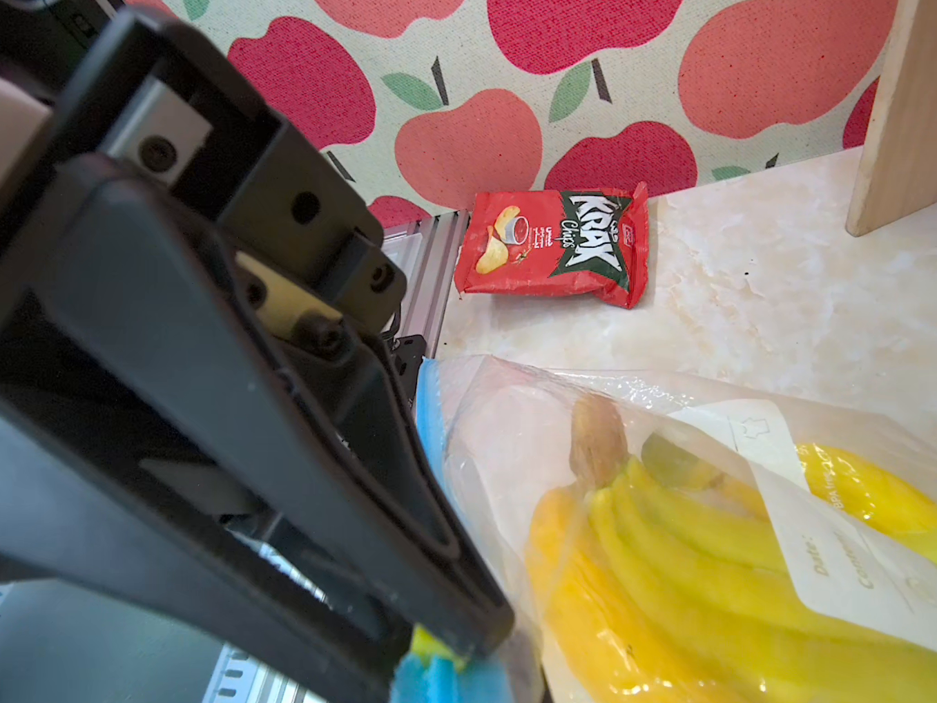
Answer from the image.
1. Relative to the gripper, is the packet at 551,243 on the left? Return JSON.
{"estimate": false}
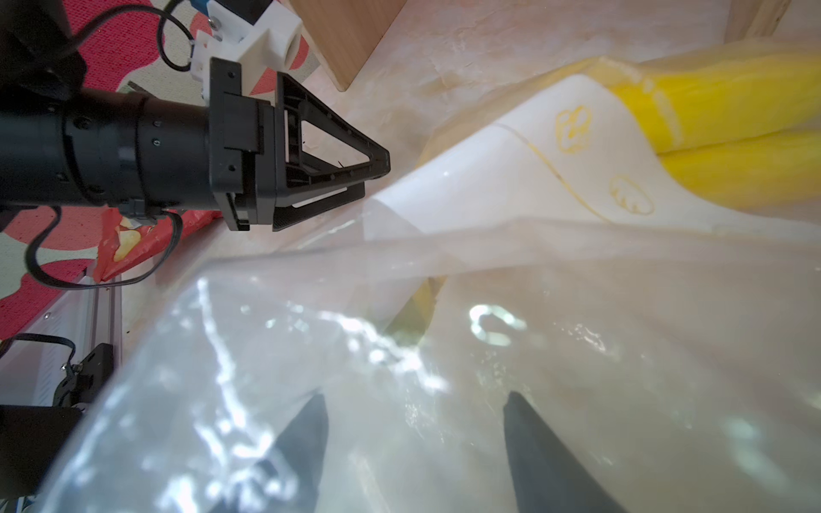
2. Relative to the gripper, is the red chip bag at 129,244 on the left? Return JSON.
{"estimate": true}
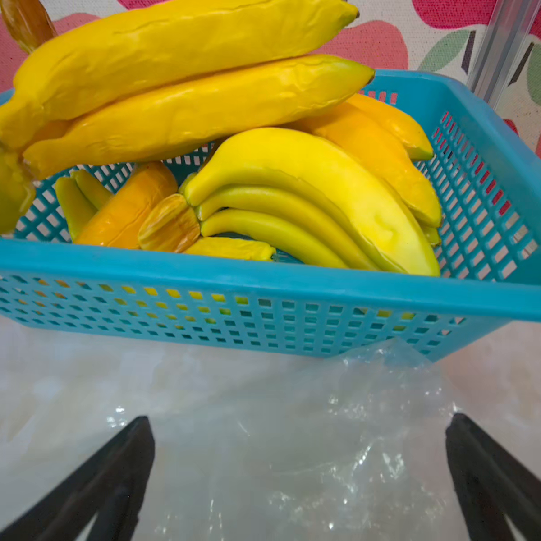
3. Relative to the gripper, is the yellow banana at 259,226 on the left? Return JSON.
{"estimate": true}
